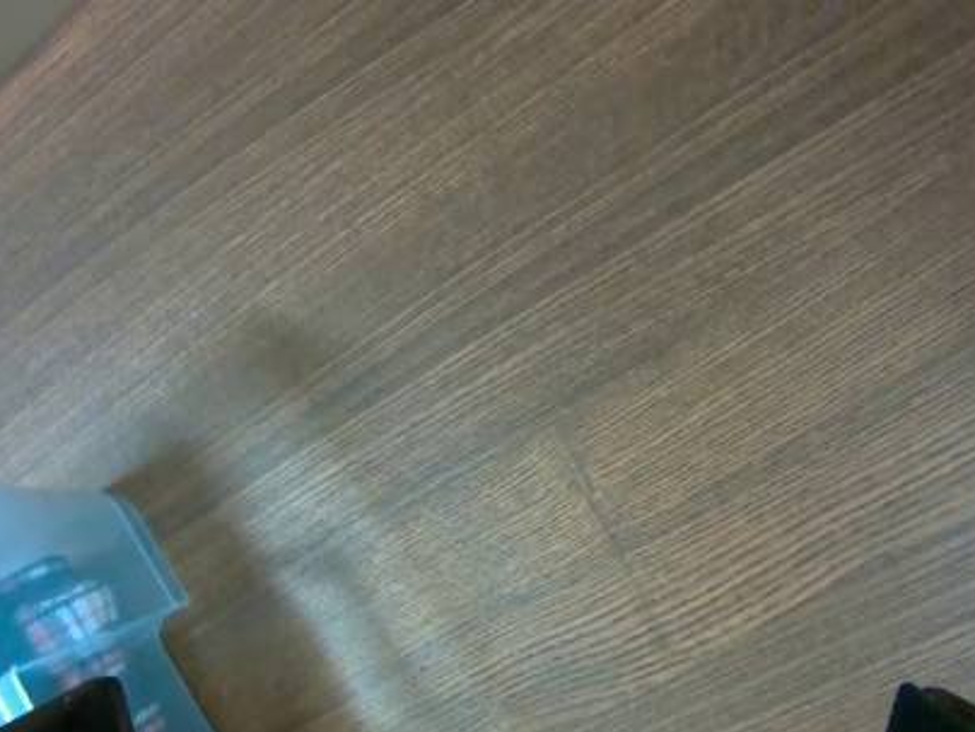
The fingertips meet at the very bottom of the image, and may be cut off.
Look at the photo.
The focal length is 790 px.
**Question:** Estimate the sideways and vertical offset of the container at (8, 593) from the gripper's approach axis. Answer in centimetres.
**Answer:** In the gripper frame, pointing the fingers straight at the container at (8, 593) calls for a shift of 19.6 centimetres left and 10.4 centimetres down.

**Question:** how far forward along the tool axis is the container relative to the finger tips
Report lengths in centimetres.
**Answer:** To be level with the container, the gripper must still advance 16.6 centimetres.

